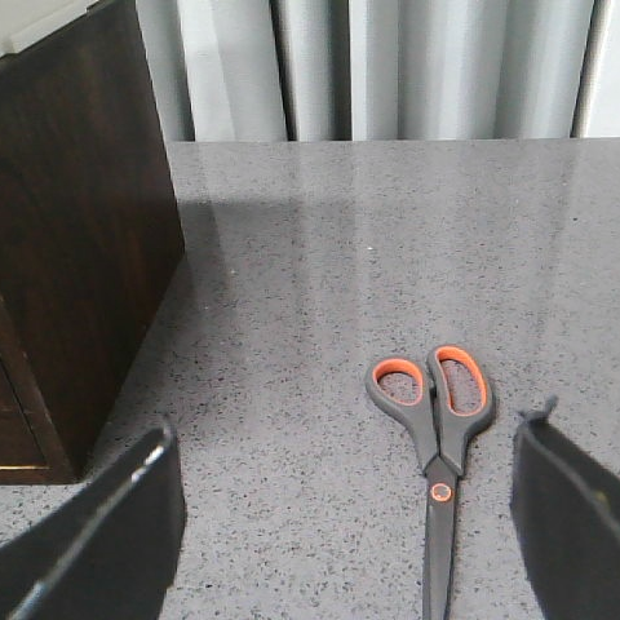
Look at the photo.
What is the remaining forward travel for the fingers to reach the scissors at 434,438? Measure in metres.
Roughly 0.205 metres.
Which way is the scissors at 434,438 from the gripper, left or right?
Right.
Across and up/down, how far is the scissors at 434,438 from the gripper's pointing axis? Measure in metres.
0.051 metres right; 0.128 metres down.
